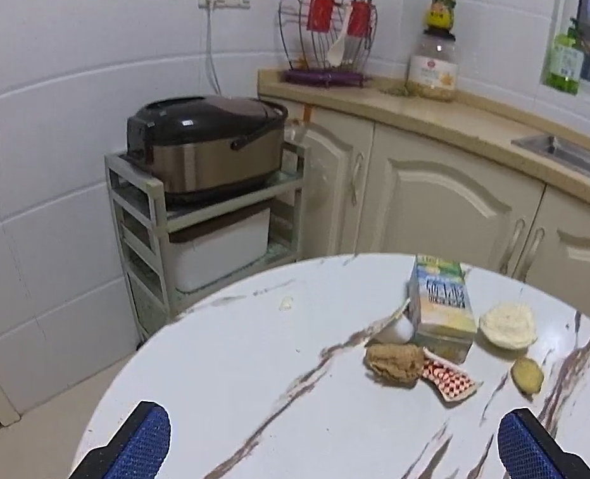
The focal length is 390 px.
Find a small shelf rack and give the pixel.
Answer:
(141, 234)

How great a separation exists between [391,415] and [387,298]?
0.16 metres

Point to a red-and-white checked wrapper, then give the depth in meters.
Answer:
[451, 381], 0.315 meters

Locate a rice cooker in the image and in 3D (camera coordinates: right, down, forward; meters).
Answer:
(204, 145), at (-0.194, -0.204, 0.860)

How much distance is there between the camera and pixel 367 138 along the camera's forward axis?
1.02 meters

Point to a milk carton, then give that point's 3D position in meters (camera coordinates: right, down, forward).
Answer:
(443, 309), at (0.135, 0.062, 0.357)

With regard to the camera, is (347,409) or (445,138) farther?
(445,138)

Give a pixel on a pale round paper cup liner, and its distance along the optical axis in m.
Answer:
(508, 326), 0.376 m

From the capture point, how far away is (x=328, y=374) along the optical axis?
327 mm

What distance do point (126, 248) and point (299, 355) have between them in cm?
92.0

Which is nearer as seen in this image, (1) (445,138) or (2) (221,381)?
(2) (221,381)

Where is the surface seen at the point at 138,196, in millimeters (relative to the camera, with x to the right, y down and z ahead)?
(-380, -114, 959)

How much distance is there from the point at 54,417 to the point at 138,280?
1.732ft

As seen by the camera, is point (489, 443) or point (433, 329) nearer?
point (489, 443)

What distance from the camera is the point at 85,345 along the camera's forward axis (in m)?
1.14

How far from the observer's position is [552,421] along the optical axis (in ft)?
0.92

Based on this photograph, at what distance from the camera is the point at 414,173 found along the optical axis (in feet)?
3.13

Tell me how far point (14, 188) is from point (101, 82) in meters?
0.33

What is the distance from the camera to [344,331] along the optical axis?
0.38 meters

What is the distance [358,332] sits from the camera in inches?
14.81

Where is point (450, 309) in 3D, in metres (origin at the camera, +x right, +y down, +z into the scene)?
(0.142, 0.062, 0.357)

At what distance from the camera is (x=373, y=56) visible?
1329mm

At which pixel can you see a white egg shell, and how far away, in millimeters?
(395, 331), 372 millimeters
